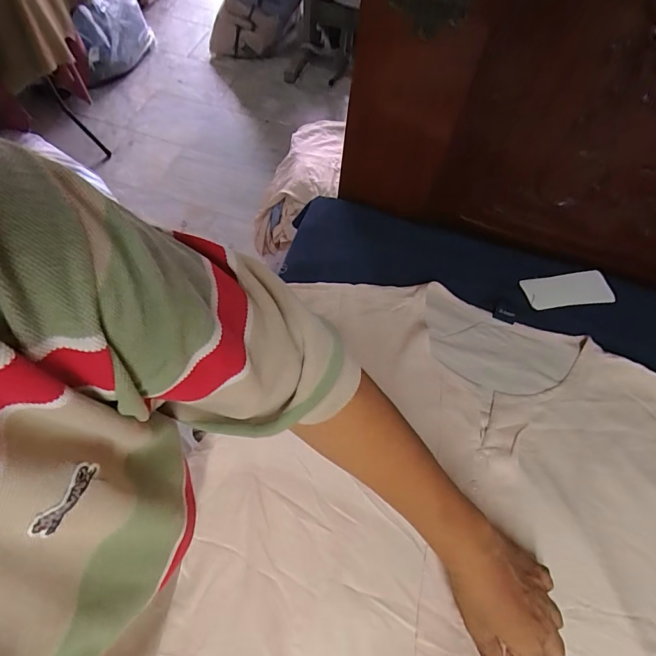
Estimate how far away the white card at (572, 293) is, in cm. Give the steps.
Edge pixels: (524, 294), (609, 285)
Physical size ≈ 11.0 cm
Size in pixels = √((609 - 524)² + (294 - 285)²) = 85 px
Focal length ≈ 410 px
Depth = focal length × physical size / size in pixels = 410 × 11.0 / 85 = 53.1 cm
